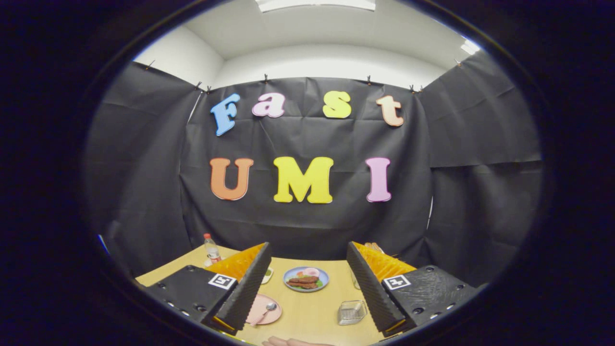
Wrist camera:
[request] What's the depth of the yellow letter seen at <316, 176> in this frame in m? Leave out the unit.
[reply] 0.884
